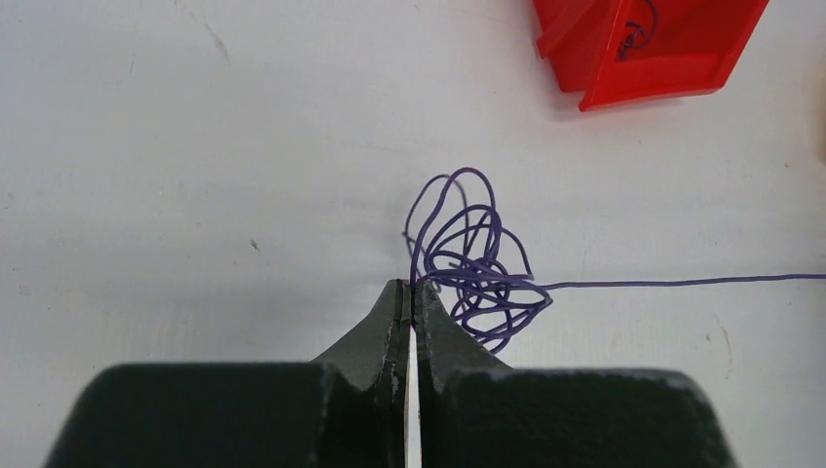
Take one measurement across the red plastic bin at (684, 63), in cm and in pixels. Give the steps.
Physical size ≈ 13.0 cm
Opposite edges: (541, 55), (739, 55)
Size in the image = 739 - 541 = 198 px
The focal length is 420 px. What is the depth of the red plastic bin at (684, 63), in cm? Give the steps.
Depth = focal length × physical size / size in the image = 420 × 13.0 / 198 = 27.6 cm
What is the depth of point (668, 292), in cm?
28.9
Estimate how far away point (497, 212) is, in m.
0.268
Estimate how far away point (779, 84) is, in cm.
35.9
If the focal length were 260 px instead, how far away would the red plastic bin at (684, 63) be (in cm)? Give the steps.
Depth = focal length × physical size / size in the image = 260 × 13.0 / 198 = 17.1 cm
